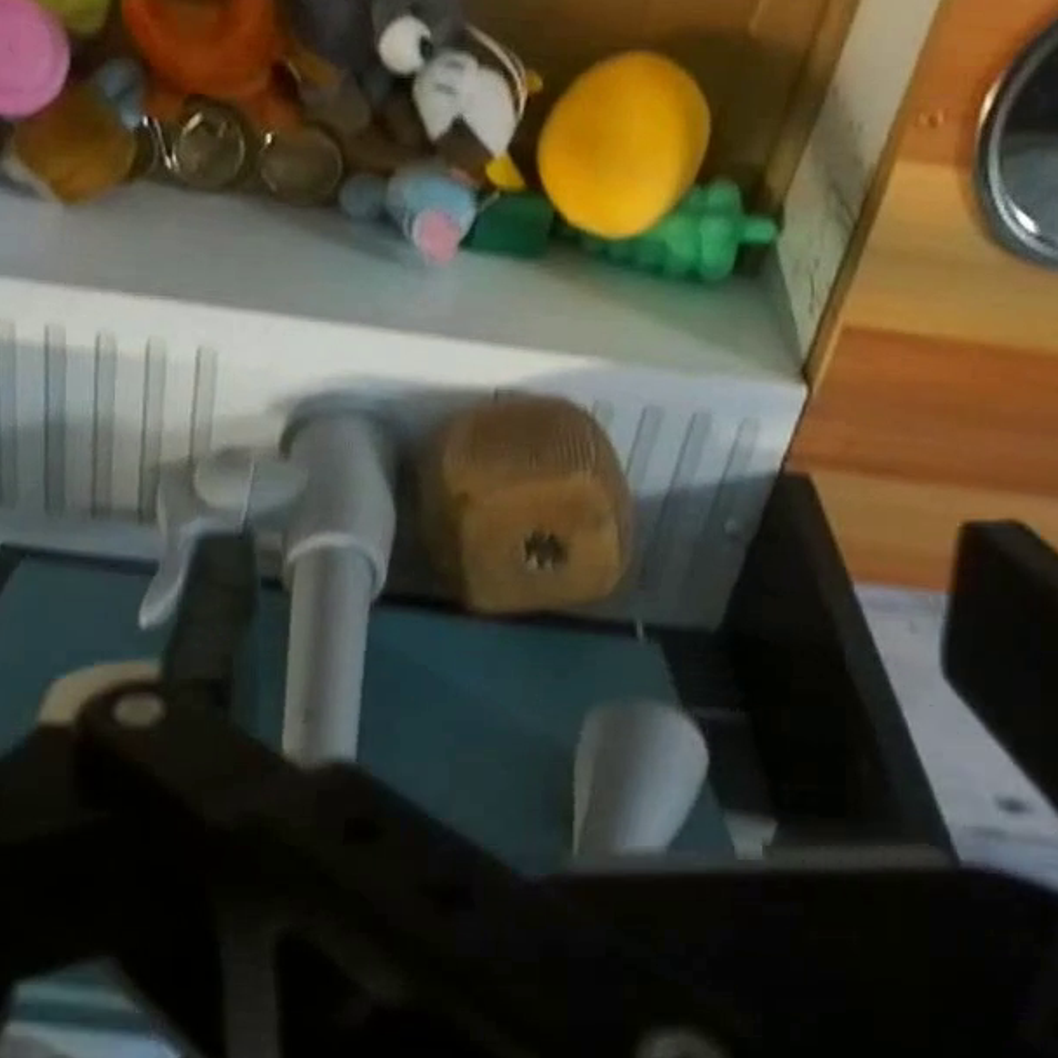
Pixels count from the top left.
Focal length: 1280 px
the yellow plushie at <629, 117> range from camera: 45.6 cm
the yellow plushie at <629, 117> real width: 6.5 cm
